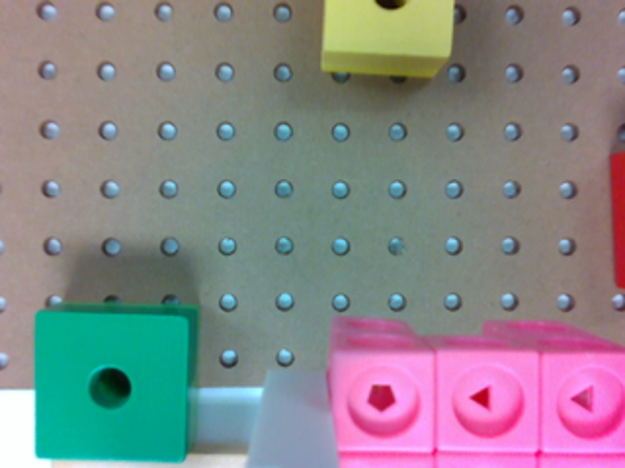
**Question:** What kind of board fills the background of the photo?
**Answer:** It is a brown pegboard with rows of evenly spaced round holes.

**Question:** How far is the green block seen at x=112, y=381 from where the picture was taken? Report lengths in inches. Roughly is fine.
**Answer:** 10 inches.

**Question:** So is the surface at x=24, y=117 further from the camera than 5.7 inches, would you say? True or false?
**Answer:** True.

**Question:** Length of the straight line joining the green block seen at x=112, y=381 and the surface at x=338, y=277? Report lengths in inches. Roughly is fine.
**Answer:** 4 inches.

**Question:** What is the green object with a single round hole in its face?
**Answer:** A green block

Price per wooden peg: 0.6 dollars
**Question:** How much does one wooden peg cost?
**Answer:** 0.6 dollars

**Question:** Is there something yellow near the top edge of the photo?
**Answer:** Yes, there is

